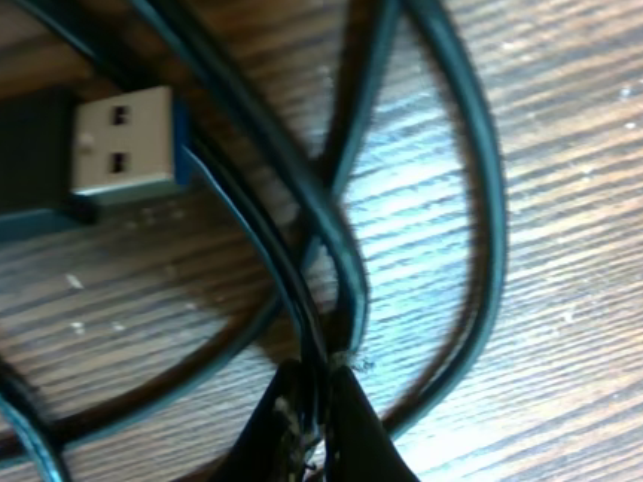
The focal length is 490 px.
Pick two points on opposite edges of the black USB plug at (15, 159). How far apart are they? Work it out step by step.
True size ≈ 1.8 cm
Edges: (2, 102), (32, 235)
Apparent size = sqrt((32 - 2)^2 + (235 - 102)^2) = 136 px
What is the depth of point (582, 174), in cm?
8.4
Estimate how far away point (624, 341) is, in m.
0.112
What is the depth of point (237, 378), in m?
0.100
